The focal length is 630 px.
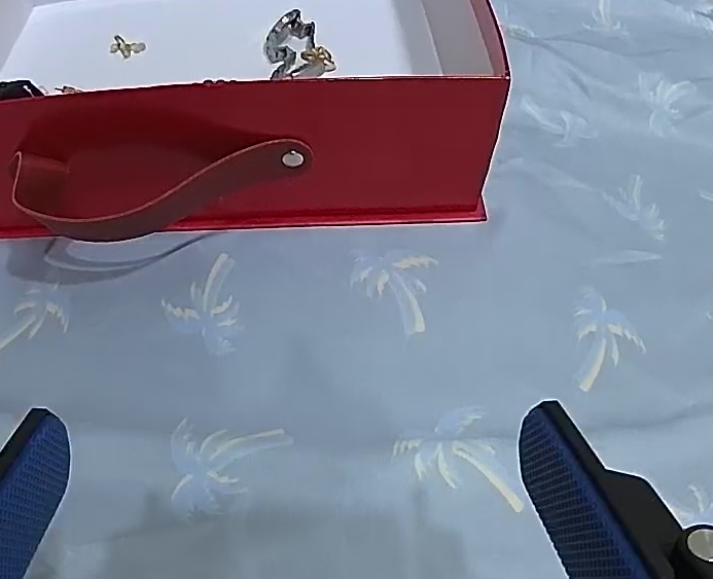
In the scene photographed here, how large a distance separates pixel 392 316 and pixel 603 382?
0.098 metres

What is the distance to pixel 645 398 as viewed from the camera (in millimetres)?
252

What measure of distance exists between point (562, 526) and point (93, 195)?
0.262 m

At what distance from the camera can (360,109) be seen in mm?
264

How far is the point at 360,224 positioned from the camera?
32.4 centimetres

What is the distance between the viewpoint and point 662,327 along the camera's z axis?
0.279 metres

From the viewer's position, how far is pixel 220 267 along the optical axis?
11.88 inches

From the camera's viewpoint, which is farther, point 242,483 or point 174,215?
point 174,215

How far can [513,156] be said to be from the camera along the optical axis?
36.2 centimetres

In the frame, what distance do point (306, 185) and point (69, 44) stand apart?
24.9 cm

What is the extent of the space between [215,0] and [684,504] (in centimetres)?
43.6

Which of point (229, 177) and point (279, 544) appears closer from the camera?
point (279, 544)

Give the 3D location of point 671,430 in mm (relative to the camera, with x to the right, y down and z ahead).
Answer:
(133, 60, 241)

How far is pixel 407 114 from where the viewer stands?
0.881 feet

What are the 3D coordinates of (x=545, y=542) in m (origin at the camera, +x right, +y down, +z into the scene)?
(0.069, 0.091, 0.210)

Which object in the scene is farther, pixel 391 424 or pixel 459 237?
pixel 459 237

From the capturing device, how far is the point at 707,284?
299 mm

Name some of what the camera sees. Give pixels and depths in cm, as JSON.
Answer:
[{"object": "earrings", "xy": [123, 45], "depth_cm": 40.0}]
